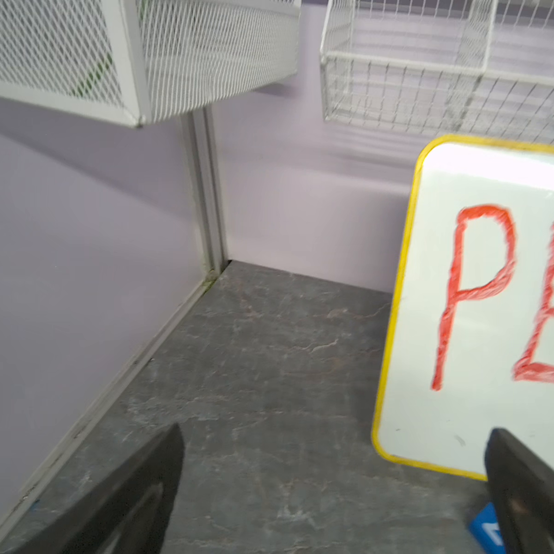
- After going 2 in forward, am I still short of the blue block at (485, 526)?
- Yep.
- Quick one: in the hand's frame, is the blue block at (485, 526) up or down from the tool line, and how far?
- Go 8.1 in down.
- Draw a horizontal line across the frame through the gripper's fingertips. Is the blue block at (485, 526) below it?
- Yep.
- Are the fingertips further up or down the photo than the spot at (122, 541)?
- The fingertips are further up in the photo.
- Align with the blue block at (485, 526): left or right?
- Right, I think.
